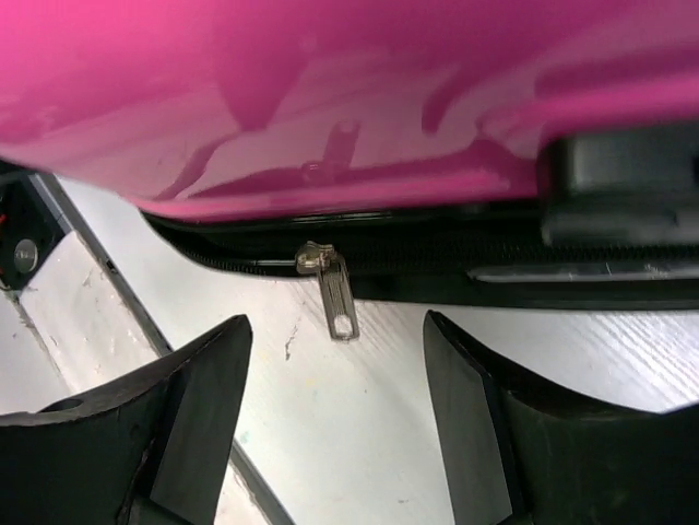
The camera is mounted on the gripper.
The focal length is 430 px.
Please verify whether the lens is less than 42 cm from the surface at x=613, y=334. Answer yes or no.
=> yes
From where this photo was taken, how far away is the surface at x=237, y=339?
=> about 13.1 cm
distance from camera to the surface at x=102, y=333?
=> about 33.0 cm
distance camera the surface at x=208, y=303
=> about 30.3 cm
